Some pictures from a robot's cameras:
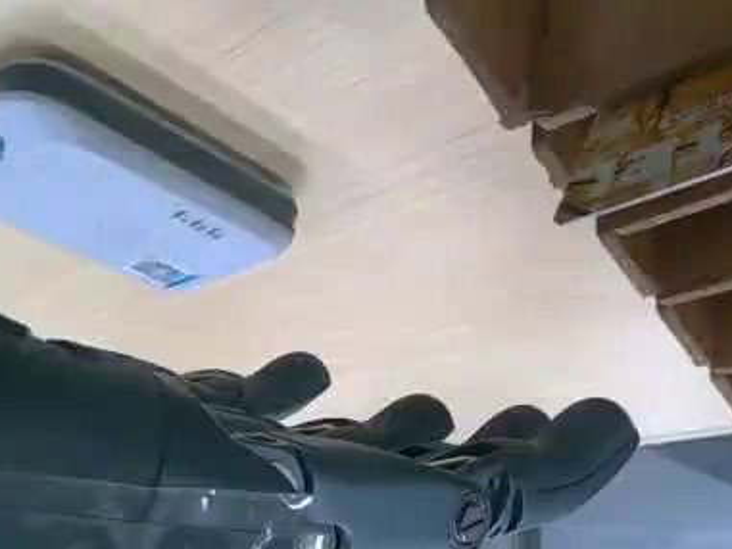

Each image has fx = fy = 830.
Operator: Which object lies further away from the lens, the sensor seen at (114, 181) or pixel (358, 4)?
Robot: The sensor seen at (114, 181)
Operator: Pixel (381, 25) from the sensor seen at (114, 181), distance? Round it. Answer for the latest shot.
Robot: 11 cm
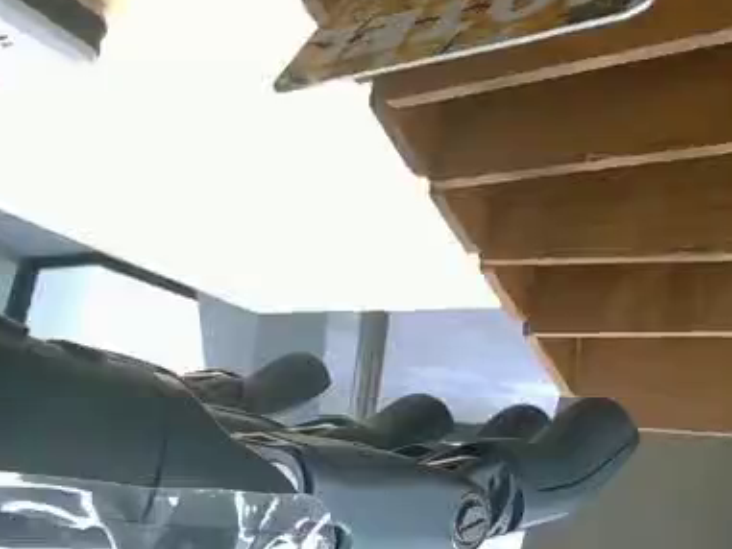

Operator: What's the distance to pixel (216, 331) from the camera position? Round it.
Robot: 161 cm
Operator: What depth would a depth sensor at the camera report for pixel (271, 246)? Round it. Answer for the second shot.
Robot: 60 cm
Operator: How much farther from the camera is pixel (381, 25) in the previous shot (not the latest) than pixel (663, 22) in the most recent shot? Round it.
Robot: 14 cm
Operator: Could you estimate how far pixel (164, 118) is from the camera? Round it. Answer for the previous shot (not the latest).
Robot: 31 cm
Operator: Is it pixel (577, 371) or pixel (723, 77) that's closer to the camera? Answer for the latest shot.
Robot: Pixel (723, 77)
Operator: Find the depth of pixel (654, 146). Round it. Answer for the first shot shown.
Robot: 13 cm
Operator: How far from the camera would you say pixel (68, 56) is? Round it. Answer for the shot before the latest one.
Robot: 29 cm
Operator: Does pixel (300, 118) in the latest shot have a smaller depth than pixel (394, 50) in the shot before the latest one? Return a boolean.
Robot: False
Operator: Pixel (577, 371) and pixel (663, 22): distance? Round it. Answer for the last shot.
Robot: 11 cm
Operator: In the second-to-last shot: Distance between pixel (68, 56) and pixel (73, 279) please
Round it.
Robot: 19 cm
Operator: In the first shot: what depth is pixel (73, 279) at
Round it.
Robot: 45 cm
